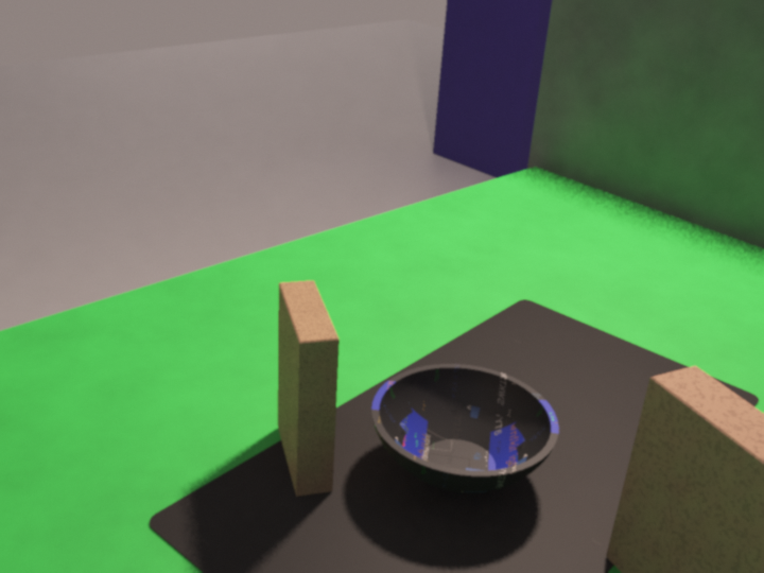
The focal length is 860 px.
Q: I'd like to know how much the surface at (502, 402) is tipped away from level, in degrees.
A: 56
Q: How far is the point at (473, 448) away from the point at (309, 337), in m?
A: 0.157
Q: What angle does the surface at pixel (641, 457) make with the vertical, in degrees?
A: 0
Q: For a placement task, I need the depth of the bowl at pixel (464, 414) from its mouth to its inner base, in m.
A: 0.038
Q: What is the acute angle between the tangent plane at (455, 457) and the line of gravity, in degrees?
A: 90
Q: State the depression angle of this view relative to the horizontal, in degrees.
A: 27
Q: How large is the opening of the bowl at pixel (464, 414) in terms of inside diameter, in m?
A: 0.107
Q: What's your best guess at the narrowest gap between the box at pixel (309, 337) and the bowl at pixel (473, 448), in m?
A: 0.026
